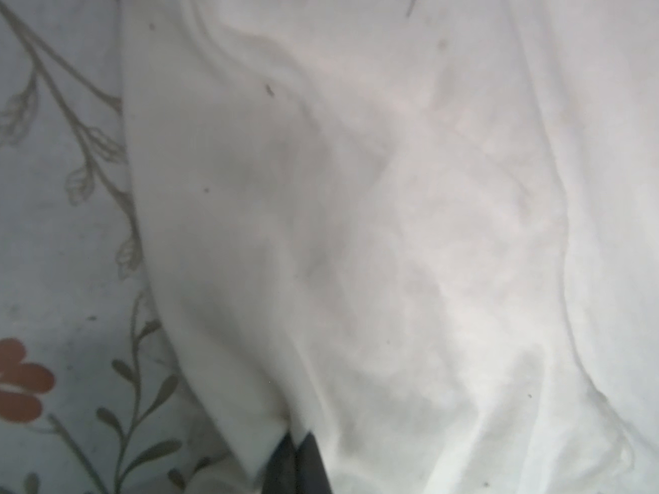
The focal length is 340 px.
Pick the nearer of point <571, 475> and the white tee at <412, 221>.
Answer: white tee at <412, 221>
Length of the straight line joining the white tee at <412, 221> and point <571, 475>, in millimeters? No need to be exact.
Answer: 146
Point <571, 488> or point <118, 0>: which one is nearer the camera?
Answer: point <118, 0>
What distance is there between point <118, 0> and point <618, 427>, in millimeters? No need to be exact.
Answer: 238
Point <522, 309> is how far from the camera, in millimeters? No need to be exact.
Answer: 119
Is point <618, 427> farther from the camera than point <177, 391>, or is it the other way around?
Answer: point <618, 427>
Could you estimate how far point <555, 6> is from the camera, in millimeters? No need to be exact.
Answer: 102
